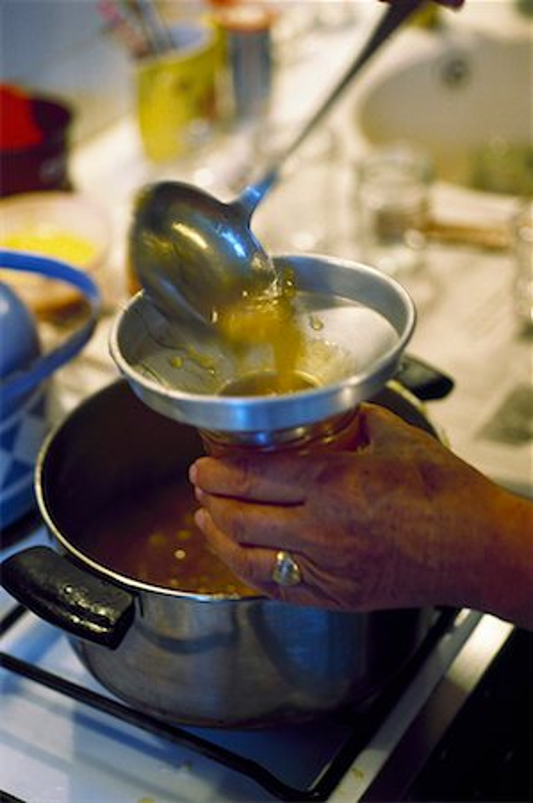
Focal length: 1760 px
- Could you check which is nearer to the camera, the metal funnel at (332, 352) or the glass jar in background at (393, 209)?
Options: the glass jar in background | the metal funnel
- the metal funnel
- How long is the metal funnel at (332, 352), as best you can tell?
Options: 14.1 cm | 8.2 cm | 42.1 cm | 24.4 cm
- 14.1 cm
